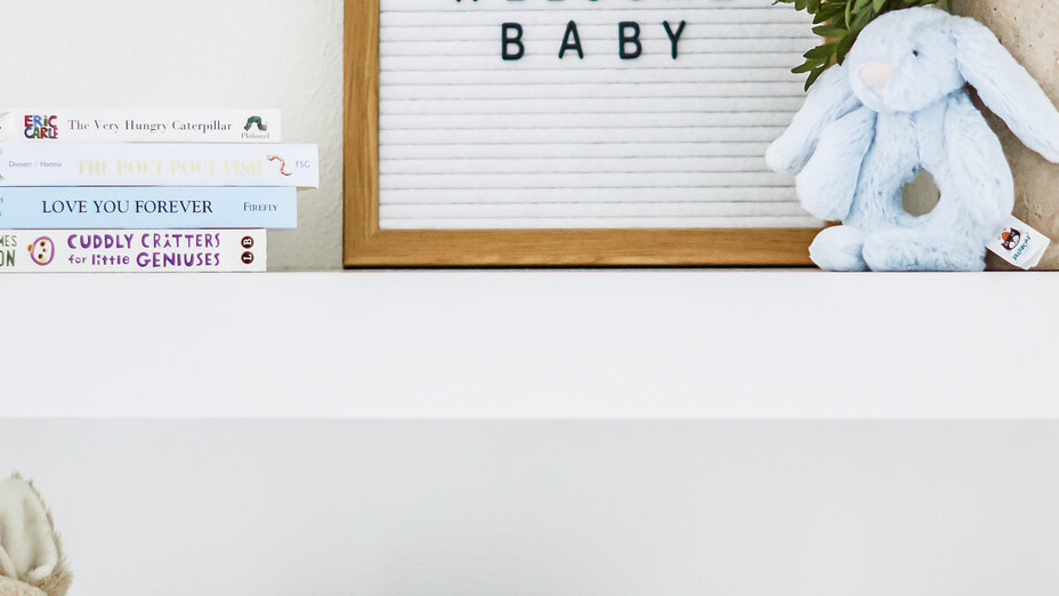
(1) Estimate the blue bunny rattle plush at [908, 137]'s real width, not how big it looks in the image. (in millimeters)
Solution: 133 millimeters
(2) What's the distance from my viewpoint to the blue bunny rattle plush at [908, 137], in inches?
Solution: 49.7 inches
